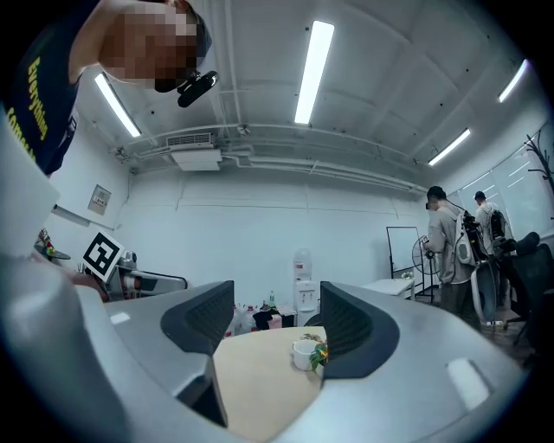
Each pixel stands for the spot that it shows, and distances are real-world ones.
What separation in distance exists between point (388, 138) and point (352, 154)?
3.234ft

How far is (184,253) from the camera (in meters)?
1.98

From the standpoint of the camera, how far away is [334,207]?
8.295 ft

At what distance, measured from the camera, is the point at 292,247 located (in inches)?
86.28

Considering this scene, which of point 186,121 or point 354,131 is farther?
point 354,131

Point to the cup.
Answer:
[305, 354]

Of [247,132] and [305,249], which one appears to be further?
[305,249]

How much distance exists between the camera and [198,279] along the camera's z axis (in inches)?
73.72

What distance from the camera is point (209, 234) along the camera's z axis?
2127 millimetres

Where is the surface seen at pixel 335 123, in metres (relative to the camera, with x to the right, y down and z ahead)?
(1.194, -1.973, 2.190)

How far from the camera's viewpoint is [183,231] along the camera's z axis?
2.10m

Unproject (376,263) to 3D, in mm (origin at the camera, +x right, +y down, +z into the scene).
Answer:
(2029, 898, 2233)

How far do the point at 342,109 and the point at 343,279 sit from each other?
3.16 meters

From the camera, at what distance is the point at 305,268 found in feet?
6.16

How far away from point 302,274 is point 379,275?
69.72 inches

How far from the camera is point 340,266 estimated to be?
216.4cm

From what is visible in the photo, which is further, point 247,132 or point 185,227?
point 185,227

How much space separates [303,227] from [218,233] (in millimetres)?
1501
